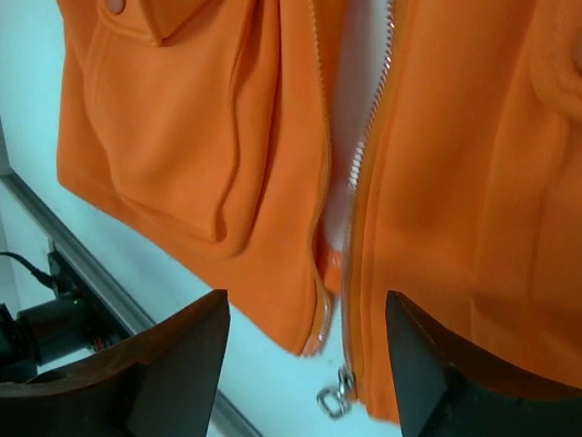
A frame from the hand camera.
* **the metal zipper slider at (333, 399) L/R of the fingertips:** right
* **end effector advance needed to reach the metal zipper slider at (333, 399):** 0.9 centimetres
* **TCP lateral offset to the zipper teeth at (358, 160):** 2.0 centimetres right
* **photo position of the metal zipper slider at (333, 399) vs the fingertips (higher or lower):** lower
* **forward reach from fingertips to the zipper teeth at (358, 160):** 5.7 centimetres
